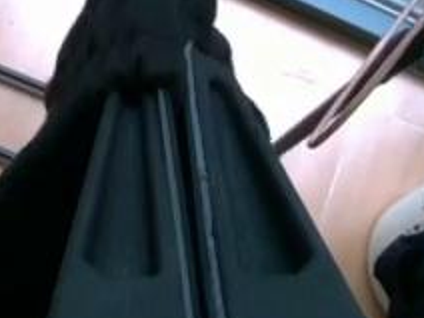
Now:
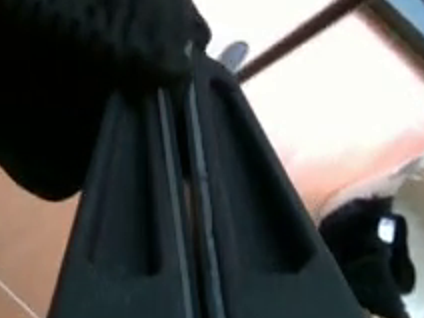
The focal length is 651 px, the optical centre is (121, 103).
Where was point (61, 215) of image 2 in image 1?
out of view
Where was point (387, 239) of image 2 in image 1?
out of view
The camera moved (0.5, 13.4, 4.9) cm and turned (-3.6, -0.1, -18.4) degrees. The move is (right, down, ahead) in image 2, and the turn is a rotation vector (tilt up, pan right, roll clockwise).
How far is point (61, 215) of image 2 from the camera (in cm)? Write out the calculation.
In image 1: out of view, so can't triangulate
Depth by eye ≈ 120.3 cm
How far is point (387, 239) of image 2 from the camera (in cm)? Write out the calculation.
In image 1: out of view, so can't triangulate
Depth by eye ≈ 95.3 cm
